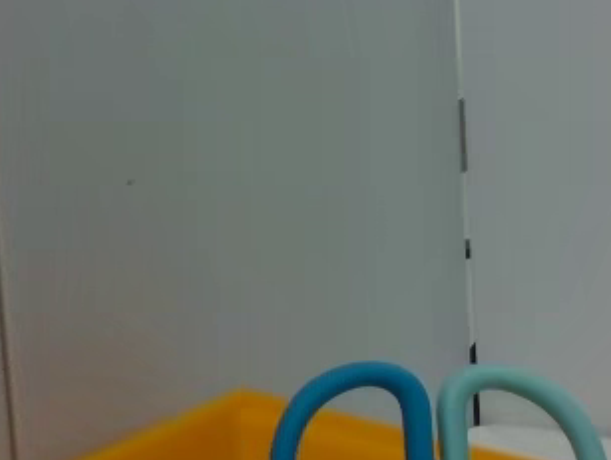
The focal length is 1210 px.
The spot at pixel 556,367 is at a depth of 0.763 m.
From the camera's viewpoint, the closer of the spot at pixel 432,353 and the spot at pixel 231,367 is the spot at pixel 231,367.
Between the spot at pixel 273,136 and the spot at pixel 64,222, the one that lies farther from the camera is the spot at pixel 273,136.
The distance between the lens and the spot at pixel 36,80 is 0.413 m.
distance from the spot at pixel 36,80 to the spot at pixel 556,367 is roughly 0.446 m
